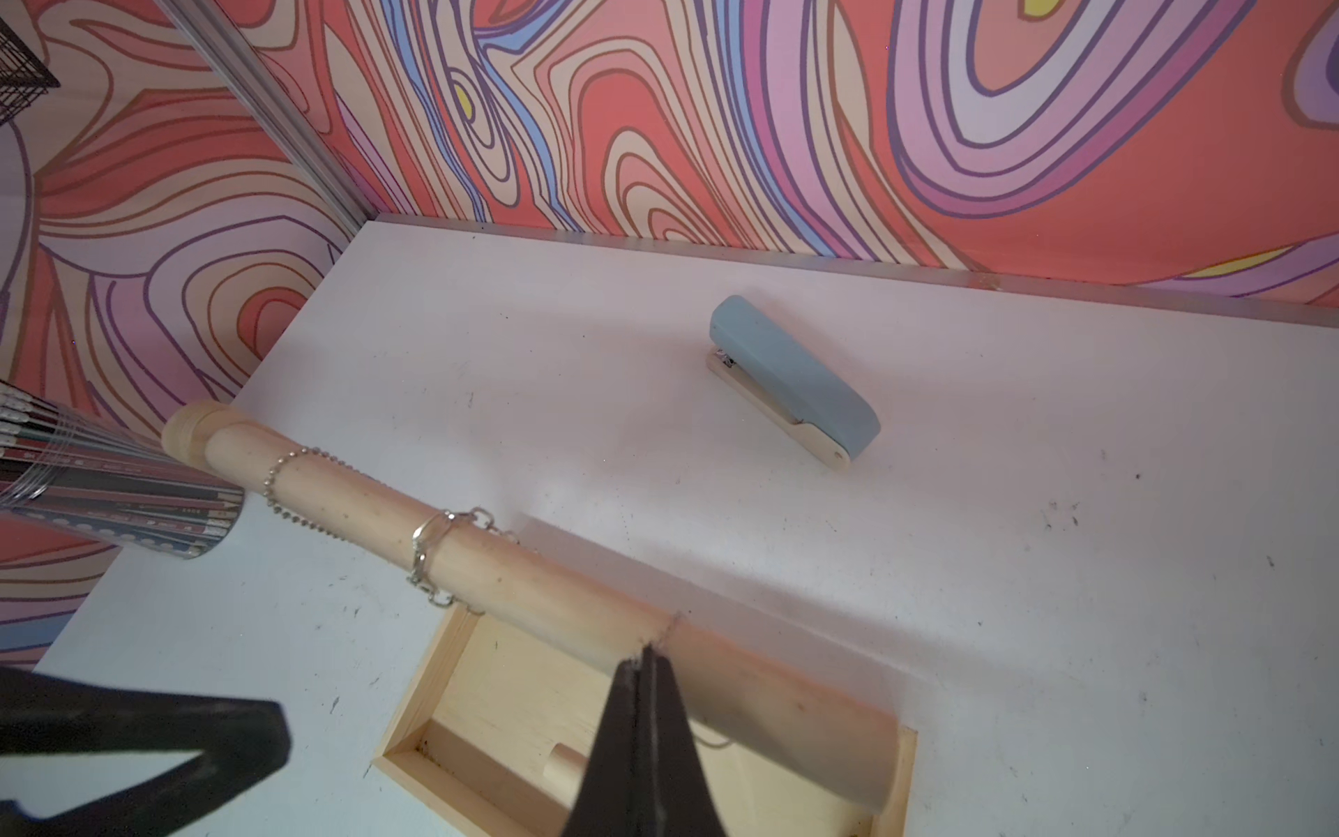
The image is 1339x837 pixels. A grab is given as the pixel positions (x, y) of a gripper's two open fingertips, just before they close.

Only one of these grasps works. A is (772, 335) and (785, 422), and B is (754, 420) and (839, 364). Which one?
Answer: B

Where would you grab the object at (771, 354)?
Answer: [[742, 408], [813, 345]]

